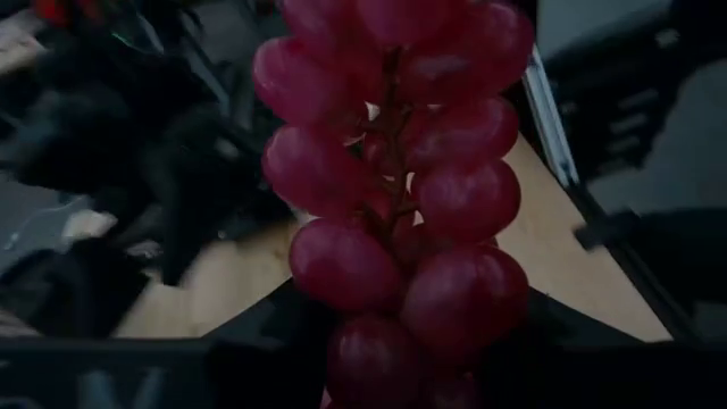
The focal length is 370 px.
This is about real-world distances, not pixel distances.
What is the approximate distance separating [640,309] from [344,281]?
0.354m

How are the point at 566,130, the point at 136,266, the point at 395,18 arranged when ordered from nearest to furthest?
the point at 395,18, the point at 136,266, the point at 566,130

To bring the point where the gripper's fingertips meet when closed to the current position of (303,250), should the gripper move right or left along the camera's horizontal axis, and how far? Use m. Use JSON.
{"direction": "left", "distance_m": 0.024}

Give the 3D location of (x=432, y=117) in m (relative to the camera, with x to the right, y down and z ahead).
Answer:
(0.015, -0.021, 0.085)

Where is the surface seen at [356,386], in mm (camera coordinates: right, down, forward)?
(-2, 37, 77)

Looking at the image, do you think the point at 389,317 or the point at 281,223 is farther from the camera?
the point at 281,223

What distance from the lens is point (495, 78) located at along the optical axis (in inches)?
3.13

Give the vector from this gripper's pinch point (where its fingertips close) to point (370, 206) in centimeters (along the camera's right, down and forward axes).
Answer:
(-0.9, -2.0, -2.3)

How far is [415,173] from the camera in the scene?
0.286ft

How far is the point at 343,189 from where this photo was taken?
0.084m

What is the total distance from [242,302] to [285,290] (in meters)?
0.411

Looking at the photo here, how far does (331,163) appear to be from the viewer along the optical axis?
0.270 ft

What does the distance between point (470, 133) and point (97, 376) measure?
2.94 inches

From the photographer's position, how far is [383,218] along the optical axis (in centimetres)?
8.8

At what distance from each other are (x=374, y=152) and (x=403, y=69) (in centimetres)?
2.0

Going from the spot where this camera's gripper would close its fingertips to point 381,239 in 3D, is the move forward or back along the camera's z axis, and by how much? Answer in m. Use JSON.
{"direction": "back", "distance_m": 0.023}

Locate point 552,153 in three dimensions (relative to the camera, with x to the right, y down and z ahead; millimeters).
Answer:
(208, -61, 407)

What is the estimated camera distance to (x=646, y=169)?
1.292 feet

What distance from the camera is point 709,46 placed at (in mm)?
451

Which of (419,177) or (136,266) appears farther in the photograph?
(136,266)

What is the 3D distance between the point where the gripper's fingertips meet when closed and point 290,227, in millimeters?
403

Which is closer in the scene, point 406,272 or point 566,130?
point 406,272

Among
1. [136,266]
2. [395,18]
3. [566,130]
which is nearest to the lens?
[395,18]

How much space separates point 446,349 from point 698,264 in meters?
0.380

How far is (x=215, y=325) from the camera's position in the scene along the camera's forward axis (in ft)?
1.467

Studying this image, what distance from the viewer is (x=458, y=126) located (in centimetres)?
8.2

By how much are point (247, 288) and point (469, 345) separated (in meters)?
0.431
